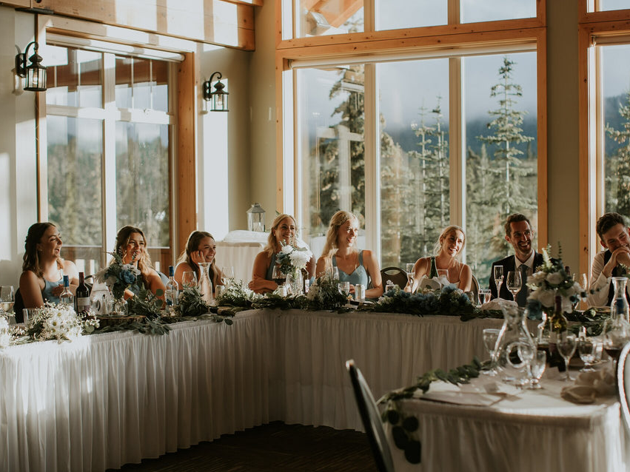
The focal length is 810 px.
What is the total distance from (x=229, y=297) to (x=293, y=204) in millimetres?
3347

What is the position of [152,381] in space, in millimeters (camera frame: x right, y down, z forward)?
(-964, 866, 4819)

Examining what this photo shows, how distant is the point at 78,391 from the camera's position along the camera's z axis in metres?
4.39

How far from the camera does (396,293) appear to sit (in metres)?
5.30

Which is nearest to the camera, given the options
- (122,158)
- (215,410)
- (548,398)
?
(548,398)

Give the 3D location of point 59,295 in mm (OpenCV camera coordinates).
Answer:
(-1718, 401, 5466)

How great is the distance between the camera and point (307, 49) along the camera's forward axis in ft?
28.8

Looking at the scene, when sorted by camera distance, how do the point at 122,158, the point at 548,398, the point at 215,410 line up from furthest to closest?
the point at 122,158, the point at 215,410, the point at 548,398

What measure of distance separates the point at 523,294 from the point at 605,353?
2.16m

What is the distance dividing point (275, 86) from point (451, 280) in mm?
3639

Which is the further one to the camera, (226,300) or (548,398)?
(226,300)

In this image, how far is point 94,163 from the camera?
307 inches

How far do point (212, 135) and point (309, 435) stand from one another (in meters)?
4.29

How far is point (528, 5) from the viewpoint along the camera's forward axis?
307 inches

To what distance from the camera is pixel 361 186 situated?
28.7ft

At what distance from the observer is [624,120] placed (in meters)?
7.60

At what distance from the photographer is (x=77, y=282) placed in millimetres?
5982

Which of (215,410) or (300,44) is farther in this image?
(300,44)

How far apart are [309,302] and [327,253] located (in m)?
1.05

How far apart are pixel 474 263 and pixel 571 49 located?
2.31 meters

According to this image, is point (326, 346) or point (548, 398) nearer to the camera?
point (548, 398)

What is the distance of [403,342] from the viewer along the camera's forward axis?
5184mm

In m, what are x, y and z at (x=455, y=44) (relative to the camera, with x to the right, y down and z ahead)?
(1.41, -1.92, 8.06)
